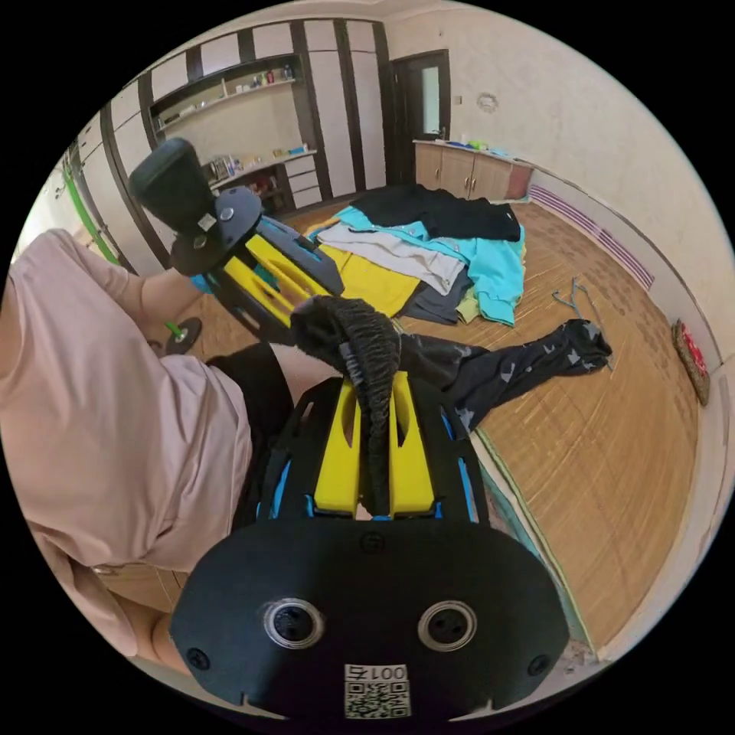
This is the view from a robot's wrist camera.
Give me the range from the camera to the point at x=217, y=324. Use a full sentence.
The point at x=217, y=324 lies at roughly 133.4 centimetres from the camera.
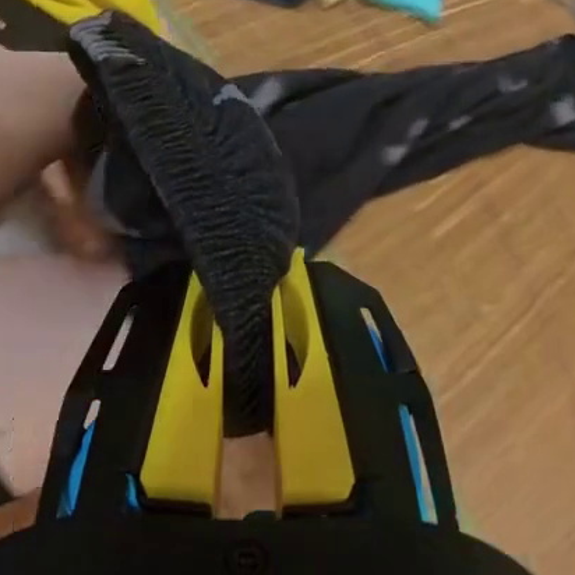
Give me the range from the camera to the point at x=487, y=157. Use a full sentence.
The point at x=487, y=157 lies at roughly 36.7 centimetres from the camera.
